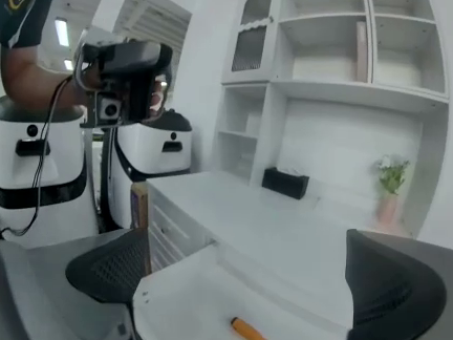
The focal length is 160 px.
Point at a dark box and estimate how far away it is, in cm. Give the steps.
Pixel: (286, 183)
Endpoints: (263, 177), (306, 189)
Size in pixels = √((306 − 263)² + (189 − 177)²) = 45 px
Physical size ≈ 20.5 cm
Distance = focal length × physical size ÷ size in pixels = 160 × 20.5 ÷ 45 = 72.9 cm
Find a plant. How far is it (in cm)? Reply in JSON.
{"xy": [389, 174], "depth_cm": 50.3}
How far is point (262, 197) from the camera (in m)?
0.636
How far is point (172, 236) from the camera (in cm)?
50.8
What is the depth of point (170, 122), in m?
0.975
